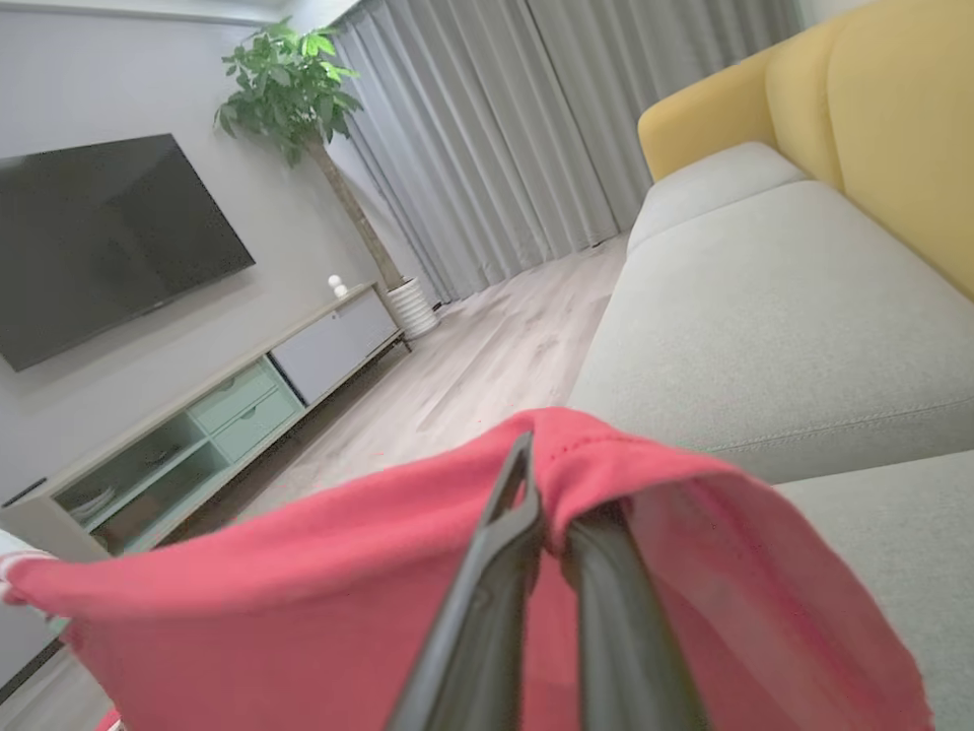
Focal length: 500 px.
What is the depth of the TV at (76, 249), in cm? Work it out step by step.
Physical size ≈ 73.7 cm
Opposite edges: (33, 154), (112, 327)
Apparent size = √((112 - 33)² + (327 - 154)²) = 190 px
Distance = focal length × physical size / apparent size = 500 × 73.7 / 190 = 193.9 cm
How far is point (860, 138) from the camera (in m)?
1.007
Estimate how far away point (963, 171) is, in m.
0.578
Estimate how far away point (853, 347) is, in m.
0.574
